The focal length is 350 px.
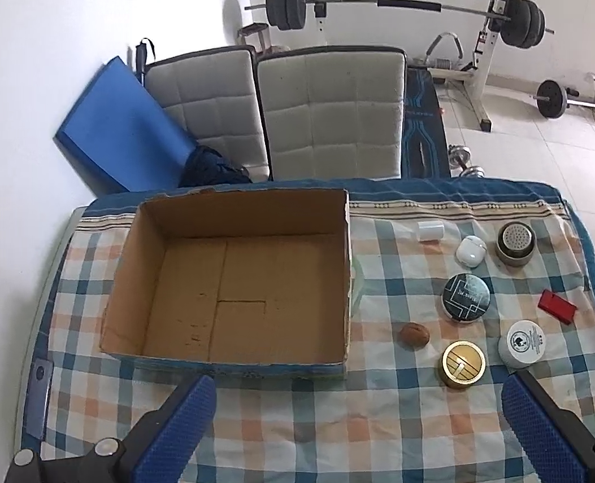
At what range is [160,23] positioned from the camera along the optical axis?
40.13 inches

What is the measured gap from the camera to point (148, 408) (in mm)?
453

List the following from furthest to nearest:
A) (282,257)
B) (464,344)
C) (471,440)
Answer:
(282,257) > (464,344) > (471,440)

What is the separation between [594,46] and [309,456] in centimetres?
289.4

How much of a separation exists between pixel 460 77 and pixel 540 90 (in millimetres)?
598

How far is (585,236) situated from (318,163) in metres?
0.759

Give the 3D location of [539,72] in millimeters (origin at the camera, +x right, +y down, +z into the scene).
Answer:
(1674, -1304, 1851)

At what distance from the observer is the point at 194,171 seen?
1.059 meters

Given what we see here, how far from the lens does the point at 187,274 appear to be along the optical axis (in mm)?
572

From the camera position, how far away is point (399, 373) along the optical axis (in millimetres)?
439

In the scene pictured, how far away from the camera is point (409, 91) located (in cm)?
173.3

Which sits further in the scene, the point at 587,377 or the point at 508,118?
the point at 508,118

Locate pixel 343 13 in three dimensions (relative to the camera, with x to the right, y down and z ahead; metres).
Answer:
(0.213, -1.415, 1.800)

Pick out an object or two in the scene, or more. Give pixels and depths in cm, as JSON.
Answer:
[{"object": "white earbud case", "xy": [471, 249], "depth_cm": 51.4}, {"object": "white round tin", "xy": [523, 343], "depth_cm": 40.2}, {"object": "small white cap", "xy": [430, 229], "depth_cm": 53.9}, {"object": "red flat case", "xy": [557, 306], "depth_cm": 44.2}, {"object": "gold round tin", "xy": [461, 364], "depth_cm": 41.3}, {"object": "checked tablecloth", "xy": [328, 452], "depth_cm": 39.1}]

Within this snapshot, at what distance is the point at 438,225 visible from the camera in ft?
1.762

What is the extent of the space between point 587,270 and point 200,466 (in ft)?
2.302

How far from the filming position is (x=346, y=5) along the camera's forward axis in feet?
5.754

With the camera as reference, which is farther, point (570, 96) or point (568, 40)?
point (570, 96)
